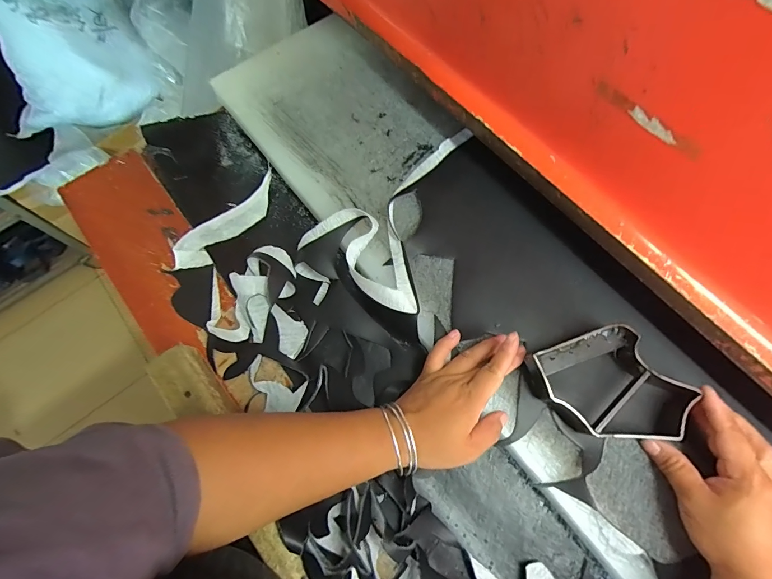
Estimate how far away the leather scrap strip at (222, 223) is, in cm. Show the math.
Endpoints: (171, 270), (268, 194)
True size ≈ 15.8 cm
Size in the image = √((268 − 171)² + (270 − 194)²) = 123 px
Focal length ≈ 360 px
Distance from the camera = focal length × true size ÷ size in the image = 360 × 15.8 ÷ 123 = 46.2 cm
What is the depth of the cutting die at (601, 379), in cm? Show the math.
Endpoints: (567, 339), (681, 441)
True size ≈ 15.0 cm
Size in the image = √((681 − 567)² + (441 − 339)²) = 153 px
Distance from the camera = focal length × true size ÷ size in the image = 360 × 15.0 ÷ 153 = 35.3 cm
